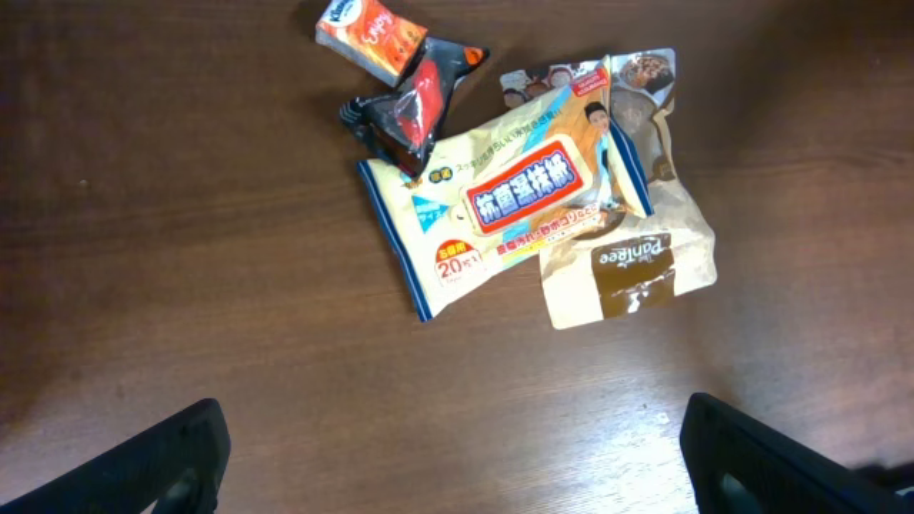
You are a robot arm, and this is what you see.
Of two statements, 'the brown pouch @ (627, 264) is left of the centre' and 'the brown pouch @ (627, 264) is right of the centre', which is false, the first or the second?

the first

If the black-and-red wrapper @ (414, 106) were pushed directly away from the brown pouch @ (627, 264), would it move to the left or right in the image?

left

